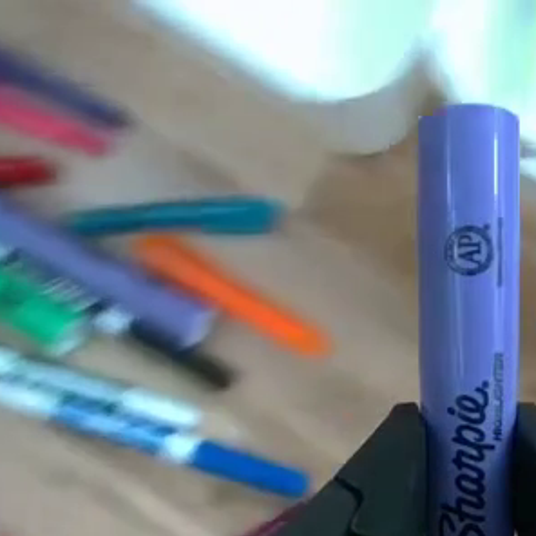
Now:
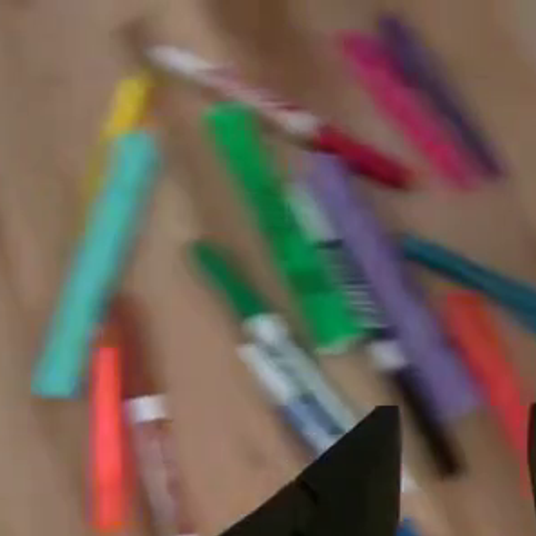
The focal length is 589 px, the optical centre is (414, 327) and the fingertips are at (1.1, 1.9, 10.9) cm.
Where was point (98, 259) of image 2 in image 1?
out of view
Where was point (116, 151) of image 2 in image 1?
out of view
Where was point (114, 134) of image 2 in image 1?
out of view
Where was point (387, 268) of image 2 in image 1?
[71, 251]
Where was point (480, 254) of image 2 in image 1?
[148, 196]
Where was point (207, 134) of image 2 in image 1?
out of view
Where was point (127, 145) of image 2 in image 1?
out of view
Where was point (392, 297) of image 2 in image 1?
[89, 273]
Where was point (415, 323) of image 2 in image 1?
[120, 282]
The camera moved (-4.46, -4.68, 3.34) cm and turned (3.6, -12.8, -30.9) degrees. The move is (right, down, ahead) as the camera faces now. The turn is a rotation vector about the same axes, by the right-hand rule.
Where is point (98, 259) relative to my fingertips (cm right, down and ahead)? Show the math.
Same point in image 1: out of view, so can't triangulate
Depth ≈ 25.2 cm
Right of the camera = (x − centre x) × depth ÷ focal length = (98 − 414) × 25.2 ÷ 589 = -13.5 cm
Down from the camera = (y − centre y) × depth ÷ focal length = (259 − 327) × 25.2 ÷ 589 = -2.9 cm
From the fingertips = (right, down, depth) − fingertips = (-13.5, -2.9, 25.2) − (1.1, 1.9, 10.9) = (-14.6, -4.8, 14.3) cm
Between the fingers? no
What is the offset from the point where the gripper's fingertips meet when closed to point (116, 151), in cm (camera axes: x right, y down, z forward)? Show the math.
Same point in image 1: out of view, so can't triangulate
Depth ≈ 26.0 cm
Right of the camera ≈ -13.3 cm
Down from the camera ≈ -7.9 cm
From the fingertips = (right, down, depth) − fingertips = (-13.3, -7.9, 26.0) − (1.1, 1.9, 10.9) = (-14.4, -9.8, 15.1) cm
Between the fingers? no
